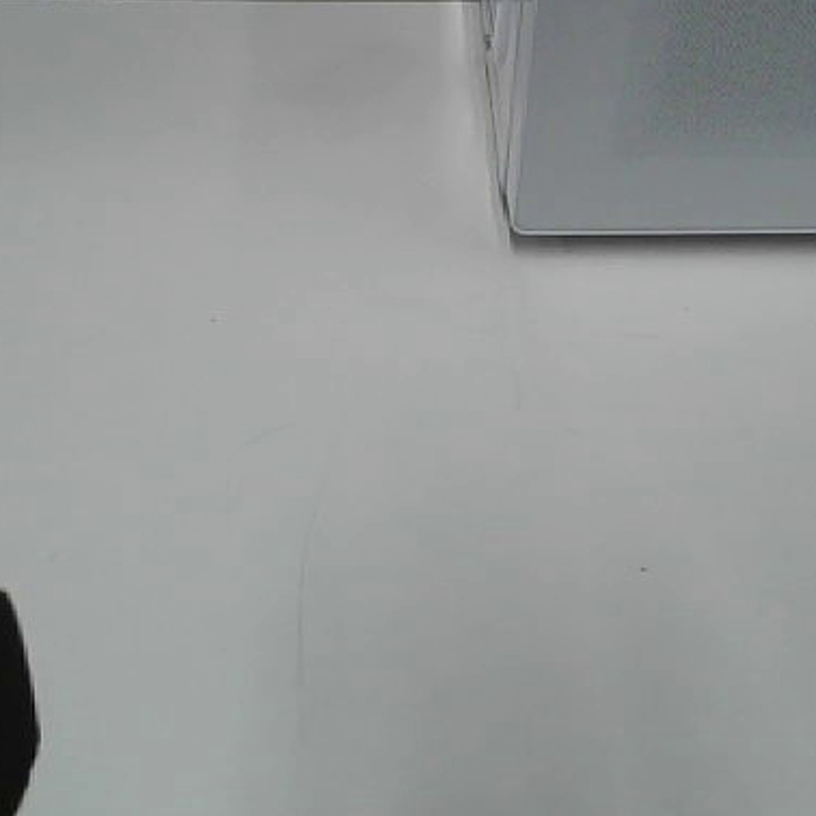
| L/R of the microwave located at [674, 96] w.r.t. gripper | right |
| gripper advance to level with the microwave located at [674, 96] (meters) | 0.415 |
